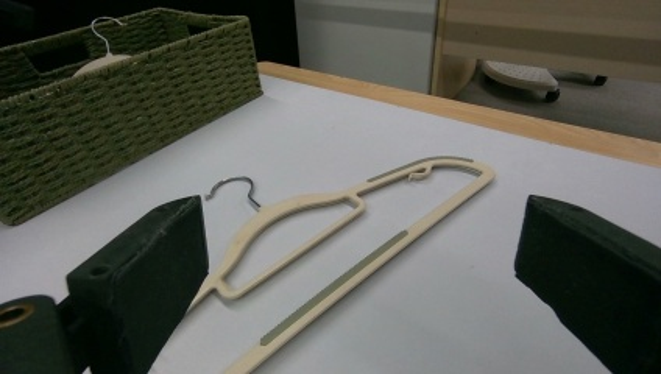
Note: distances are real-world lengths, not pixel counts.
Operator: How far is the point at <460, 155> located from the point at <610, 239>?
Robot: Close to 0.339 m.
Operator: How far is the point at <307, 204> located from the point at <27, 183>?
Robot: Close to 0.301 m.
Operator: How far is the point at <552, 109> located from the point at <170, 323>?
Robot: Close to 1.918 m.
Operator: Of the point at <460, 155> and the point at <170, 323>, which one is farther from the camera?
Robot: The point at <460, 155>, I'd say.
Operator: Order the point at <307, 204> and the point at <552, 109> by distance to the camera: which is closest?
Robot: That's the point at <307, 204>.
Operator: What depth would a depth sensor at the camera report for the point at <610, 239>?
Robot: About 0.068 m.
